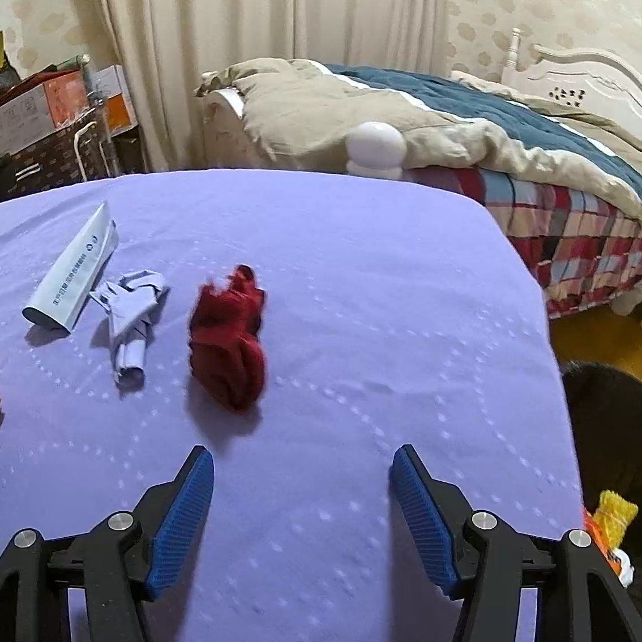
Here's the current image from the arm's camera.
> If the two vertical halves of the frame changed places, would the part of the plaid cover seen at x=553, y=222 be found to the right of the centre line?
no
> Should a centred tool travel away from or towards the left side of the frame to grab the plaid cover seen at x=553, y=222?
away from
